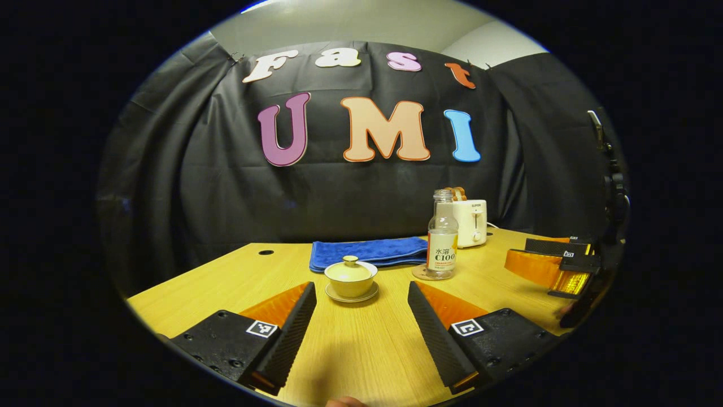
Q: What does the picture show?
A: A fisheye view of a gripper facing a lidded cup, a clear bottle, a blue towel and a white toaster, with colorful letters on a black curtain behind.
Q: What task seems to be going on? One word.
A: Grasping
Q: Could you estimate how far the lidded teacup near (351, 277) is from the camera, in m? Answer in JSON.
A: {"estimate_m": 0.24}
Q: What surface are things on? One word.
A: Table
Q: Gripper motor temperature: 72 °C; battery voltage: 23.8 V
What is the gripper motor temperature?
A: 72 °C
